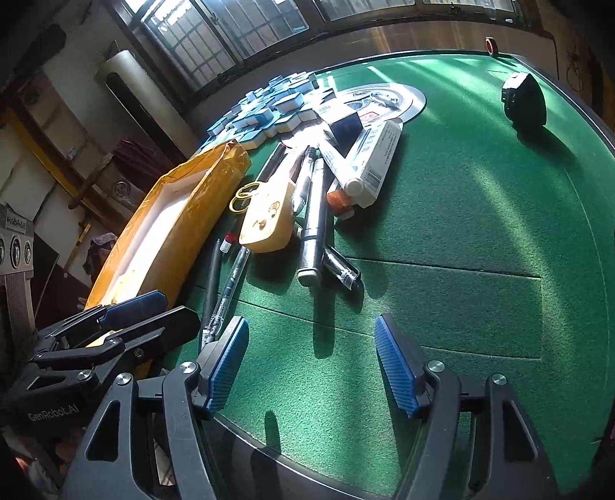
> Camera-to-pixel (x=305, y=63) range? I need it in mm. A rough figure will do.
1063 millimeters.
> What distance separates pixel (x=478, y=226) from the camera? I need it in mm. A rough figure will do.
127 millimeters.
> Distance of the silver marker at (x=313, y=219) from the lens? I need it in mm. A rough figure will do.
160 millimeters.
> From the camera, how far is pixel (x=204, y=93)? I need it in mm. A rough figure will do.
1418 millimeters.
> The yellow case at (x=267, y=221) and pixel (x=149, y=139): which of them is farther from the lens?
Pixel (x=149, y=139).
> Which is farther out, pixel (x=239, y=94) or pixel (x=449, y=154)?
Pixel (x=239, y=94).
